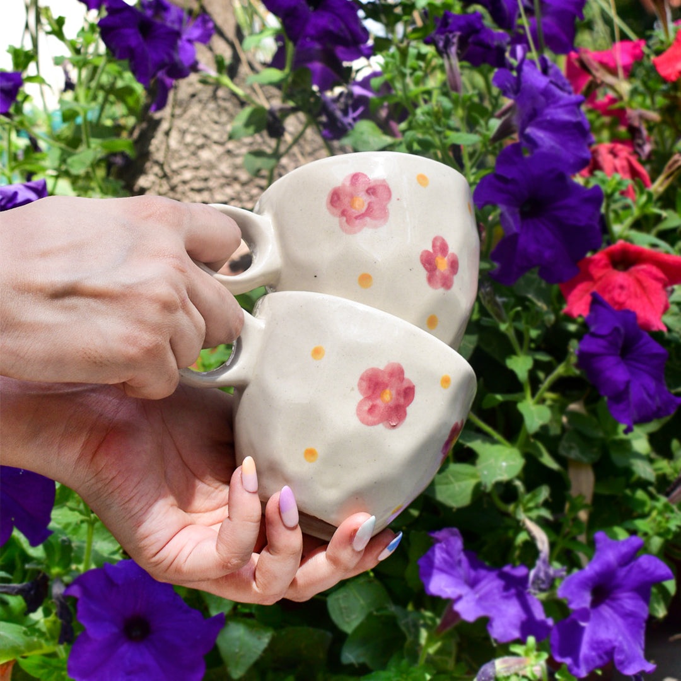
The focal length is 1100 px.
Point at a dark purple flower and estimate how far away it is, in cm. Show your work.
Location: (540, 215)
Edges: (509, 146), (567, 279)
Apparent span = √((567 - 509)² + (279 - 146)²) = 145 px
True span ≈ 7.2 cm
Depth = focal length · true span / apparent span = 1100 · 7.2 / 145 = 54.6 cm
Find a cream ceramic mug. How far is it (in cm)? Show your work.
Location: (341, 406)
Edges: (232, 352), (445, 454)
Apparent span = √((445 - 232)² + (454 - 352)²) = 236 px
True span ≈ 8.4 cm
Depth = focal length · true span / apparent span = 1100 · 8.4 / 236 = 39.2 cm
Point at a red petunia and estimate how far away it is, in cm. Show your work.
Location: (617, 164)
Edges: (591, 151), (649, 180)
Apparent span = √((649 - 591)² + (180 - 151)²) = 65 px
True span ≈ 4.1 cm
Depth = focal length · true span / apparent span = 1100 · 4.1 / 65 = 69.4 cm
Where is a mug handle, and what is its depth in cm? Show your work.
Location: (258, 251)
Edges: (248, 210), (256, 288)
Apparent span = √((256 - 248)² + (288 - 210)²) = 78 px
True span ≈ 2.9 cm
Depth = focal length · true span / apparent span = 1100 · 2.9 / 78 = 40.9 cm
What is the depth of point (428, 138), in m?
0.578
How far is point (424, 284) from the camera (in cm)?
39.5
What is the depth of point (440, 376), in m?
0.392
